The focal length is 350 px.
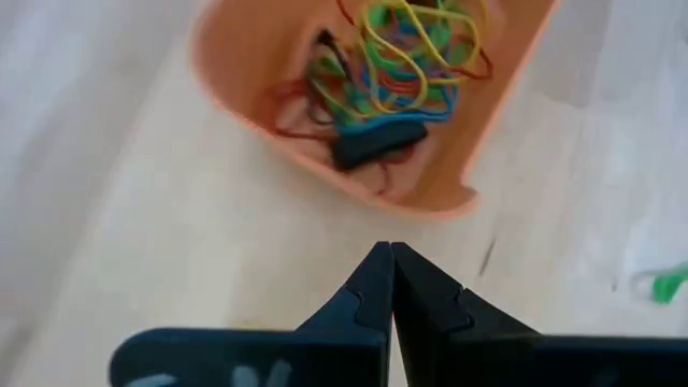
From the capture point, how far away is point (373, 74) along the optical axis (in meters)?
0.214

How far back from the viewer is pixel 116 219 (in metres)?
0.206

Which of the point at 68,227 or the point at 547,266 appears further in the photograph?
the point at 547,266

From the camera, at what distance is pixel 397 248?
0.330 feet

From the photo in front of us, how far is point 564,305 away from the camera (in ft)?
0.723

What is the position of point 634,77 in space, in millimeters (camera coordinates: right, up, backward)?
(210, 87, -251)

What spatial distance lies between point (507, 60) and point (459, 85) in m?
0.030

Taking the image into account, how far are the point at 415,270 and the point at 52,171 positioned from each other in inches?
9.14

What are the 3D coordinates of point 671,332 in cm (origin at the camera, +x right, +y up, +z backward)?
(21.0, -8.7, -22.3)

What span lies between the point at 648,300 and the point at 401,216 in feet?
0.565

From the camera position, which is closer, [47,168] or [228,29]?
[228,29]

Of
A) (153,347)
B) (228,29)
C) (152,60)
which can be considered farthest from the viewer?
(152,60)

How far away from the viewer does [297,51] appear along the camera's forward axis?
22.6 cm

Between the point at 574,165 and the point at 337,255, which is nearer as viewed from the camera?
the point at 337,255

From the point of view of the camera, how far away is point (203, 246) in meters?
0.208

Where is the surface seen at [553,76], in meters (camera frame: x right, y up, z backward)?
(0.147, 0.086, -0.246)

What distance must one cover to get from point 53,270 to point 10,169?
0.067m

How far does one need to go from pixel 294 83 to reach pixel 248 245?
0.348 ft

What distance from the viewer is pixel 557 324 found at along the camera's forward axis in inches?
8.59

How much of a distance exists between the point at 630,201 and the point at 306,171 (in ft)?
0.724

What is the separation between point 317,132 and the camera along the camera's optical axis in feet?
0.728

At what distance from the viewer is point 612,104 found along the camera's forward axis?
0.809ft

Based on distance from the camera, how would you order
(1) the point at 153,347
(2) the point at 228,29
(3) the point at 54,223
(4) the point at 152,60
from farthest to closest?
(4) the point at 152,60 → (3) the point at 54,223 → (2) the point at 228,29 → (1) the point at 153,347
